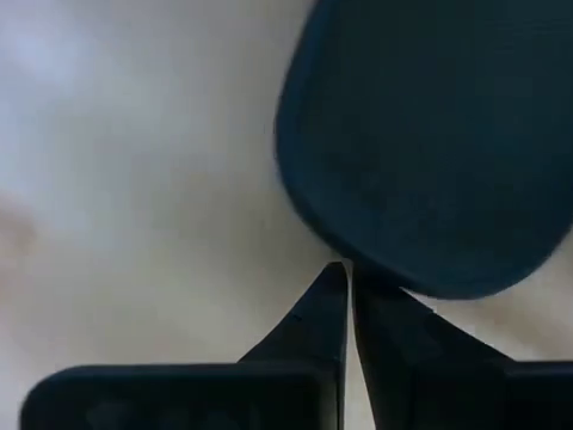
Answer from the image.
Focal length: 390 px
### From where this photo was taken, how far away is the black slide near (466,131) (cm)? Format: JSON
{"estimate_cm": 10.5}

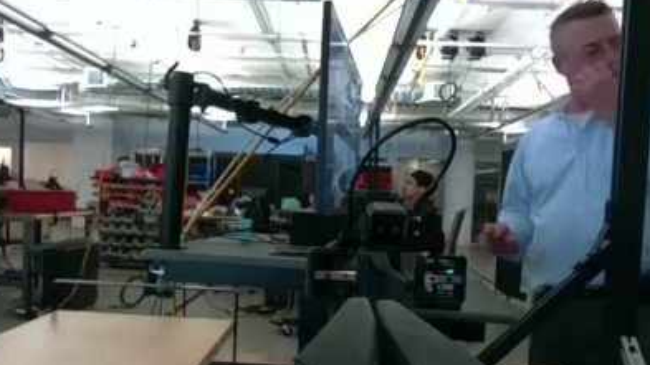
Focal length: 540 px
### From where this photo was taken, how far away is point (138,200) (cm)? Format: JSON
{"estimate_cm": 371.9}

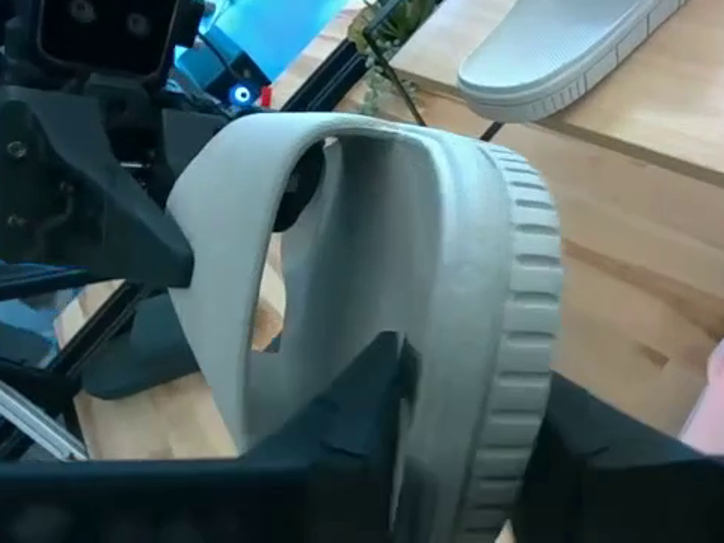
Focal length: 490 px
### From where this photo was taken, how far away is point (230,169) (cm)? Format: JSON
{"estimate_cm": 13.4}

